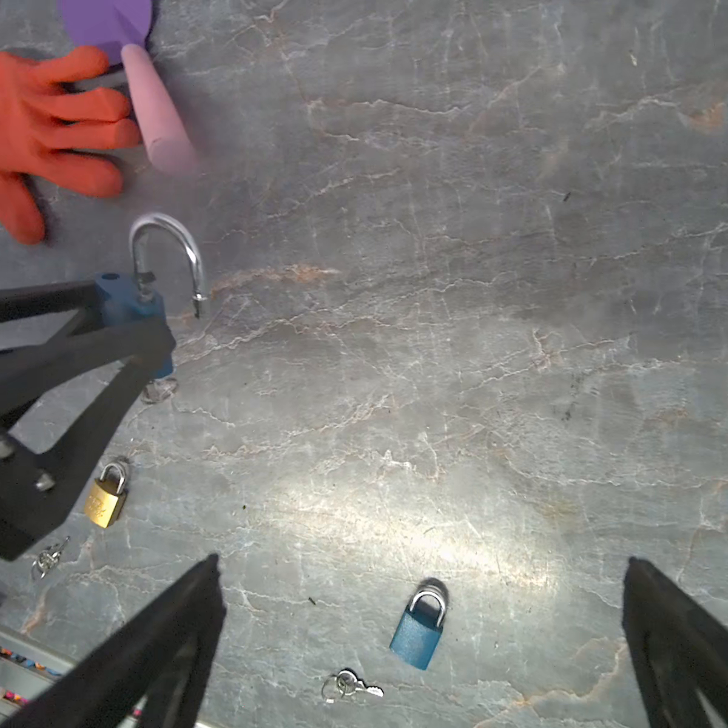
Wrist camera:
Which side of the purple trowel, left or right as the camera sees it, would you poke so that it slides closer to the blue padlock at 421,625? left
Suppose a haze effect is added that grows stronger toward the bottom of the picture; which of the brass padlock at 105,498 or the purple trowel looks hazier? the brass padlock
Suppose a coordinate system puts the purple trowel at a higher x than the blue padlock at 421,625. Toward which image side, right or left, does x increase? left
